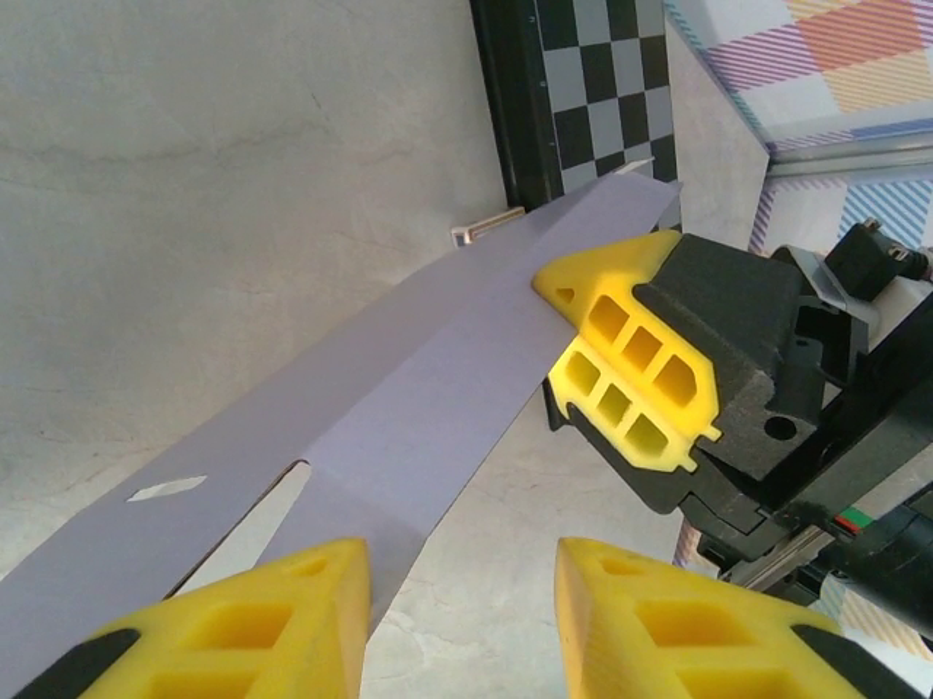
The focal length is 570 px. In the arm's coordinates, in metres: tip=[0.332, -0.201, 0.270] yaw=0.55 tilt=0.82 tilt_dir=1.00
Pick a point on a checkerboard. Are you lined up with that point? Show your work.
Checkerboard: pixel (598, 73)
Where the gripper would land if it went straight down: (410, 540)
Gap right in the picture ~ 0.325 m
Gap up in the picture ~ 0.195 m
Picture right, in the arm's axes = (cos(yaw), sin(yaw)) = (cos(0.55), sin(0.55)) = (0.853, 0.523)
Picture up, in the arm's axes = (-sin(yaw), cos(yaw)) = (-0.523, 0.853)
Move = gap right * picture right + gap up * picture up = 0.325 * (0.853, 0.523) + 0.195 * (-0.523, 0.853) = (0.175, 0.336) m
Goal = tip + move = (0.332, -0.201) + (0.175, 0.336) = (0.507, 0.135) m
Length of the move = sqrt(0.175**2 + 0.336**2) = 0.379 m
Lined up (within 0.02 m)? 0.379 >= 0.02, so no
